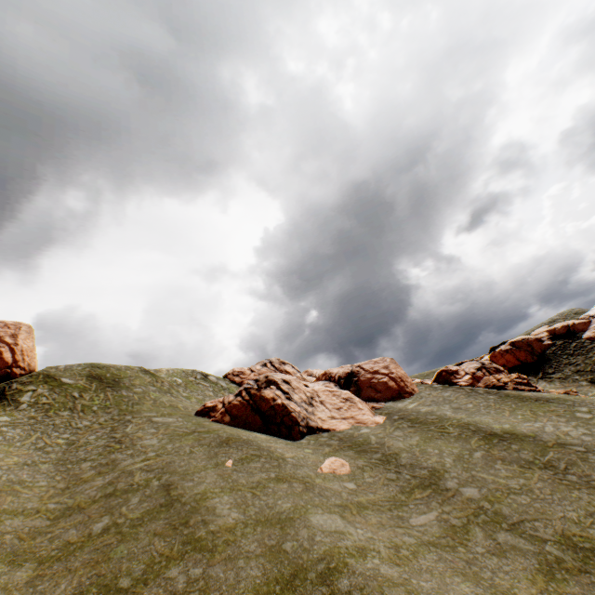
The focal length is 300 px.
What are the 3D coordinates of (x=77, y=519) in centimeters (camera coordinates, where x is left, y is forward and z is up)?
(1094, 1480, -1103)

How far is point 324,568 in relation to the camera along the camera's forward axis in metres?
11.0

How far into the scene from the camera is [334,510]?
48.7 feet

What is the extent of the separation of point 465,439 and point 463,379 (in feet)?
64.9

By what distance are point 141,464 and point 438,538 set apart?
1793cm

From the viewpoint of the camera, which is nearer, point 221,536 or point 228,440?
point 221,536

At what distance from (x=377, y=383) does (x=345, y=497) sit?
2040 cm

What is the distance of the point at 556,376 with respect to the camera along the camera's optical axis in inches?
1606

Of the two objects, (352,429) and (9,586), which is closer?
(9,586)

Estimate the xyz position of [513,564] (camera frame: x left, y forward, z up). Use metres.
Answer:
(-8.68, 11.95, -10.74)

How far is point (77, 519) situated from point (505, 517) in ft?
68.7

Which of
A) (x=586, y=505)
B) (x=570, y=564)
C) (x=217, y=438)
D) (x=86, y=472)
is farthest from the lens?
(x=217, y=438)

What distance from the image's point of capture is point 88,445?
2373cm

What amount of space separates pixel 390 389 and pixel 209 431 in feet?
67.6

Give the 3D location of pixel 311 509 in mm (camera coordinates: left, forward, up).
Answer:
(-710, 14648, -10460)

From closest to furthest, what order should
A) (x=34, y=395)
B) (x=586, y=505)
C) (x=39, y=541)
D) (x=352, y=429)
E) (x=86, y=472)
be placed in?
(x=39, y=541), (x=586, y=505), (x=86, y=472), (x=352, y=429), (x=34, y=395)

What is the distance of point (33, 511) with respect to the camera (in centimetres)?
1528

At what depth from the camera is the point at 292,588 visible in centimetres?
1037

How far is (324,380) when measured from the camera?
37438mm

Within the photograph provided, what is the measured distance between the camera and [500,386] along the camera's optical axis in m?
32.2

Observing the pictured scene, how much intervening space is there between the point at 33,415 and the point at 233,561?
27375 millimetres

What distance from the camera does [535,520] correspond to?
13906 millimetres
